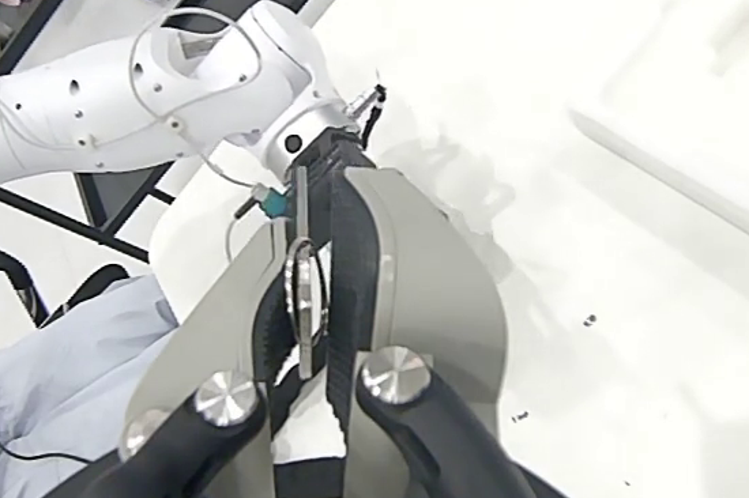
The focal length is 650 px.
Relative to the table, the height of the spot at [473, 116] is 0 mm.
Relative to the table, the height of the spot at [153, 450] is 400 mm.
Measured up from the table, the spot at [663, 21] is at 34 mm.
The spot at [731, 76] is 32 mm above the table.
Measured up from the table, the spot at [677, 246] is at 0 mm.
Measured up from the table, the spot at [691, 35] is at 33 mm.
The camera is 453 mm above the table.
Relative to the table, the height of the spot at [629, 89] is 37 mm.
